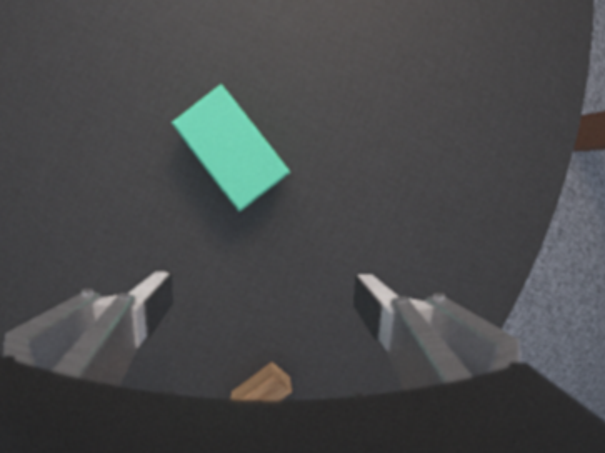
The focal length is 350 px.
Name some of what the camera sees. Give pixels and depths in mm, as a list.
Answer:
- block [230,147]: 199 mm

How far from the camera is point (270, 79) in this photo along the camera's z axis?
223mm

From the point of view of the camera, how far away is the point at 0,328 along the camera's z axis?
0.229 meters

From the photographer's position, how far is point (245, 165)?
0.662 feet

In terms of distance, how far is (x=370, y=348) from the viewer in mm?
264

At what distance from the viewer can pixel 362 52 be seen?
8.95 inches

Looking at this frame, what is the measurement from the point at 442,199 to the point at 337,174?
0.084 meters

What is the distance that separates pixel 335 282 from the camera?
0.252m

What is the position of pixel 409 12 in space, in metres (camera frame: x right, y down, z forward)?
(0.087, -0.157, 0.226)

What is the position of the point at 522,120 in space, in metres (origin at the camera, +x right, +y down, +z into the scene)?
(0.189, -0.079, 0.251)

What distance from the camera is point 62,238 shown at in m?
0.224

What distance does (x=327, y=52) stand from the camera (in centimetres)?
22.5
